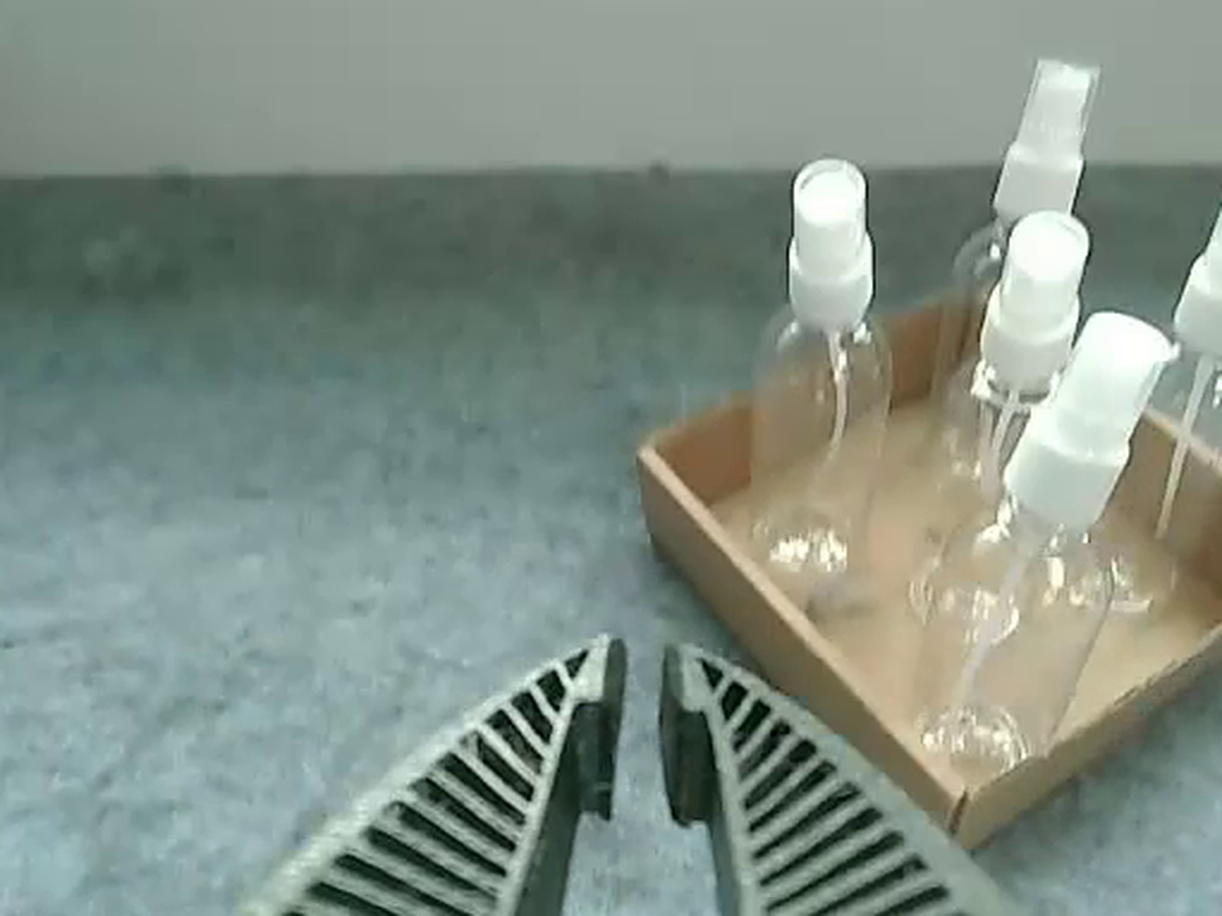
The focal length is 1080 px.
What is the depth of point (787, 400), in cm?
30.6
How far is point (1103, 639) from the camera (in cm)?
34.5
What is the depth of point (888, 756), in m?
0.285
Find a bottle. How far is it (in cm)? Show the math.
Position in the image: (823, 359)
Endpoints: (758, 379), (888, 392)
Apparent size = √((888 − 758)² + (392 − 379)²) = 131 px
Actual size ≈ 3.8 cm
Distance = focal length × actual size ÷ apparent size = 1080 × 3.8 ÷ 131 = 31.3 cm
